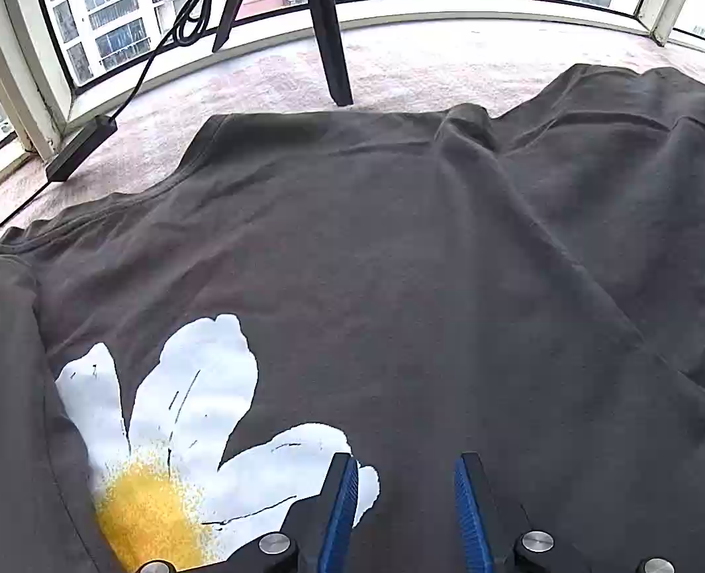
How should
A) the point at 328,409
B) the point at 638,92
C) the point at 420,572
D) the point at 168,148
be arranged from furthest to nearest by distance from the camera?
1. the point at 168,148
2. the point at 638,92
3. the point at 328,409
4. the point at 420,572

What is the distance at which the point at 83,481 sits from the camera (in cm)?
12.9

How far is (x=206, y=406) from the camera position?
0.16 m

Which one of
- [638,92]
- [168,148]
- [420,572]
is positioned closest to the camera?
[420,572]

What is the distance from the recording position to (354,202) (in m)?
0.22

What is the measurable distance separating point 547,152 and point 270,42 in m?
0.28

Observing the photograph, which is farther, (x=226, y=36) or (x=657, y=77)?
(x=226, y=36)

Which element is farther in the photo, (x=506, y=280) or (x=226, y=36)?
(x=226, y=36)

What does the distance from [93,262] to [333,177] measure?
0.14m

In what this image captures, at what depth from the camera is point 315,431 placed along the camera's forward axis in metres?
0.15

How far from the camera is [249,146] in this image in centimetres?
23.8

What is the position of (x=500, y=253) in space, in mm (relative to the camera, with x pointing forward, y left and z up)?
(185, -69, 17)

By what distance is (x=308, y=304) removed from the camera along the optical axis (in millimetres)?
182

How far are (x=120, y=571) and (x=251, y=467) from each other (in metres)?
0.07

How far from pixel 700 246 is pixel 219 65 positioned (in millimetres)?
393

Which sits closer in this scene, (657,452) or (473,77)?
(657,452)

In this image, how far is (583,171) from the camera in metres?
0.19

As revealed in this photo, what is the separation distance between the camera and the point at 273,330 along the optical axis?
175 millimetres

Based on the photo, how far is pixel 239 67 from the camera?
0.32m

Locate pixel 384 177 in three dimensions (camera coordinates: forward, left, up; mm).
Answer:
(226, -17, 62)

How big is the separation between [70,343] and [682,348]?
0.30 meters

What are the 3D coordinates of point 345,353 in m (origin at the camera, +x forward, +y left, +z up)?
(0.168, 0.003, -0.028)

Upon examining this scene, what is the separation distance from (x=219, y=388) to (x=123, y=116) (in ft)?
0.92
